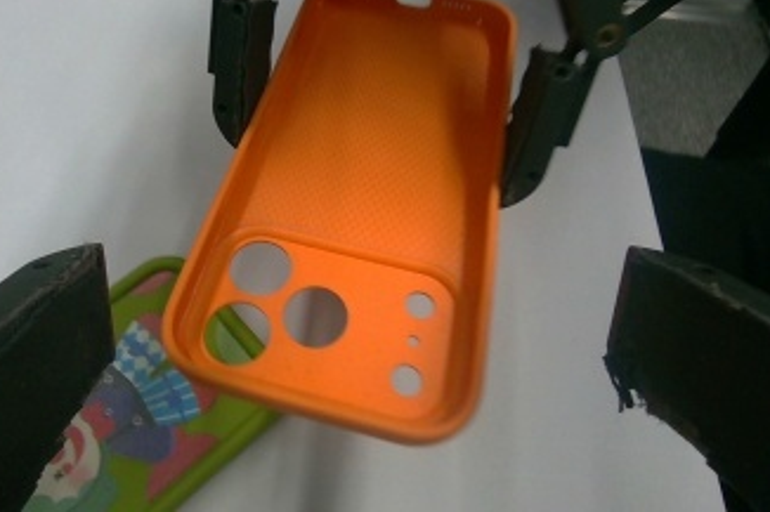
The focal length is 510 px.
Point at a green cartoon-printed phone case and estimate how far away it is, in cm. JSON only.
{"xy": [159, 430], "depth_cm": 16.7}
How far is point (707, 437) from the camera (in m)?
0.07
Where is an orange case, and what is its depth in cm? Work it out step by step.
Pixel: (360, 185)
Edge pixels: (225, 179), (494, 230)
Apparent span = √((494 - 225)² + (230 - 179)²) = 274 px
True span ≈ 7.5 cm
Depth = focal length × true span / apparent span = 510 × 7.5 / 274 = 14.0 cm
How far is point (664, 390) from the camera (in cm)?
7.7
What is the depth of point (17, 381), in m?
0.06
